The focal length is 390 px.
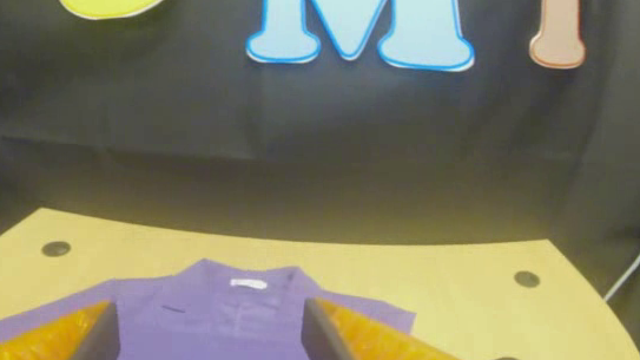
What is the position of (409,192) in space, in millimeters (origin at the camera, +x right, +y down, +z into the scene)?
(152, 26, 624)

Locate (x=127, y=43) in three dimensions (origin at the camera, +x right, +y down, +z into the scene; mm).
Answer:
(-300, -251, 513)

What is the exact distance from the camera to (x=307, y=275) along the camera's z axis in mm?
551

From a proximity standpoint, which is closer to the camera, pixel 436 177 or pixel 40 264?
pixel 40 264

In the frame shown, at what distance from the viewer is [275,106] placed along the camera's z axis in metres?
0.561

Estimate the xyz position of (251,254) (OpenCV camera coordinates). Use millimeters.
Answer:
(-108, 140, 608)

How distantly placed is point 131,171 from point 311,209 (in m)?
0.324

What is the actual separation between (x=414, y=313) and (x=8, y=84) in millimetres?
828

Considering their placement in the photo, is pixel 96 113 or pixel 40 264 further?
pixel 96 113

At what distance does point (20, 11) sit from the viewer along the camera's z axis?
0.466m

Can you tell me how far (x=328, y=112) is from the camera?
22.19 inches

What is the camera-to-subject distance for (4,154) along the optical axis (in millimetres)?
581

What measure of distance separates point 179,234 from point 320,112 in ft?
1.124

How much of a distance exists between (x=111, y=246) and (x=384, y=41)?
1.885ft

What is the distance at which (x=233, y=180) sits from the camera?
0.610 m

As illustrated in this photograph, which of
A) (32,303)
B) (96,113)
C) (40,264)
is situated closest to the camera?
(32,303)

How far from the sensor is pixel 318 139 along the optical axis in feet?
1.909

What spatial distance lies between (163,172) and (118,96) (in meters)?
0.170

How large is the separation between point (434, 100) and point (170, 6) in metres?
0.443

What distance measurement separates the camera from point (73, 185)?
61.3cm

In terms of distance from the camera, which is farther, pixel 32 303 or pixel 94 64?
pixel 94 64

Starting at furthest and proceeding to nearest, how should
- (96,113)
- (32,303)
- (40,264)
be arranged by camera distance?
(96,113), (40,264), (32,303)

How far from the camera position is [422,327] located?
0.455 meters
